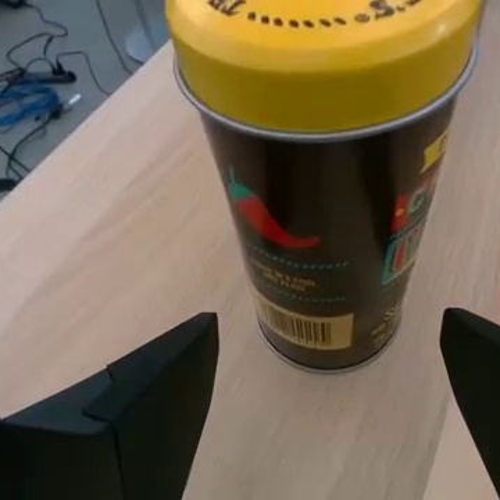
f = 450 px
Before approaching the yellow-topped tin at (x=327, y=165), how far must I move horizontally and vertically to be lined up? (in centimetres) Reply in plain English.
=> Getting the TCP in line with the yellow-topped tin at (x=327, y=165) takes 0.4 centimetres to the left and 4.3 centimetres up.
